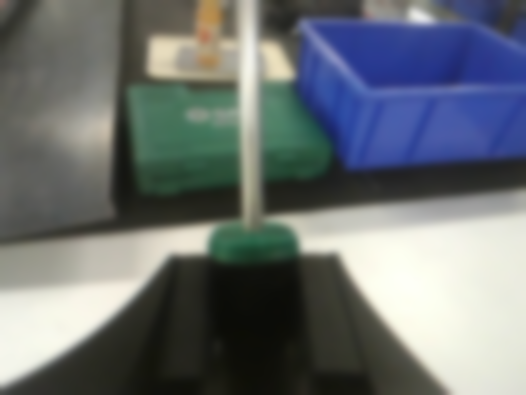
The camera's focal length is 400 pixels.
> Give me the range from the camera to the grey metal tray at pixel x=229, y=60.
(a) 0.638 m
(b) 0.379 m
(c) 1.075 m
(c)
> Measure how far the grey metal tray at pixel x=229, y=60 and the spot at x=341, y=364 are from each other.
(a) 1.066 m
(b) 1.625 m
(a)
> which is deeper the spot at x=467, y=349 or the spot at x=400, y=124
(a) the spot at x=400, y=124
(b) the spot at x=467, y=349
(a)
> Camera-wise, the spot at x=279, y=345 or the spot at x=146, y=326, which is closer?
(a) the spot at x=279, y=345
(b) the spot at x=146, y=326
(b)
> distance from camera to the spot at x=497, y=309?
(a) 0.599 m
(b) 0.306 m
(a)
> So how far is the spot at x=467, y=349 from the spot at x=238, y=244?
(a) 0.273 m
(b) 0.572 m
(b)
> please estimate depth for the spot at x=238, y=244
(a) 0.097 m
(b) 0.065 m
(a)
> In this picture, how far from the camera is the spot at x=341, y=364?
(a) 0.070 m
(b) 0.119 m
(a)
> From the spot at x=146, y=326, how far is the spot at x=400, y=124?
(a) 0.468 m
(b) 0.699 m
(b)
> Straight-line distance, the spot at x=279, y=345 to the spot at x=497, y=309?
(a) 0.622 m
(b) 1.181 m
(a)
